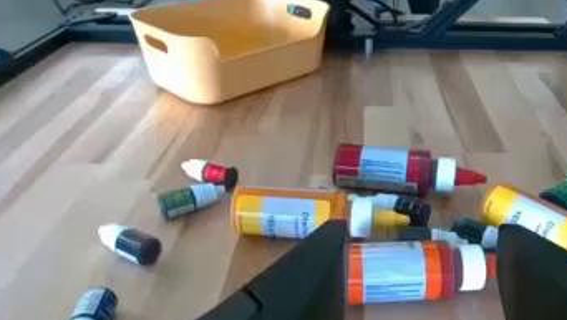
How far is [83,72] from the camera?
2.330 feet

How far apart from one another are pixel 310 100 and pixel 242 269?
0.281m

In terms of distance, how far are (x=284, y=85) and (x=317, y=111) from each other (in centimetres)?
8.8

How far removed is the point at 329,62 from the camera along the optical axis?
27.93 inches

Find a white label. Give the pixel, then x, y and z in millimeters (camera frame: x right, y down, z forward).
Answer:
(403, 271), at (69, 64, 302)

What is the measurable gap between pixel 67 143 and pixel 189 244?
21.5cm

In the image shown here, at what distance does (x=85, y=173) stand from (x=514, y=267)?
445 millimetres

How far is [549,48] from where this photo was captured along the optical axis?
28.43 inches

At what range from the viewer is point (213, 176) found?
0.439m

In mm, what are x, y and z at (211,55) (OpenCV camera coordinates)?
(-69, -105, 558)

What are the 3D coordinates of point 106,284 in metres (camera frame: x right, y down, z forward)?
(-0.107, 0.077, 0.359)

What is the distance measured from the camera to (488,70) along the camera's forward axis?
2.145 ft

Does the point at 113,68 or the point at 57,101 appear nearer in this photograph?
the point at 57,101

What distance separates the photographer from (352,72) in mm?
667

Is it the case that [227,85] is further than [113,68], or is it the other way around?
[113,68]

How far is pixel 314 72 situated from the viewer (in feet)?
2.206

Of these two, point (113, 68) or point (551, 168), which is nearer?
point (551, 168)

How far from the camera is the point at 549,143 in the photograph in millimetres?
476
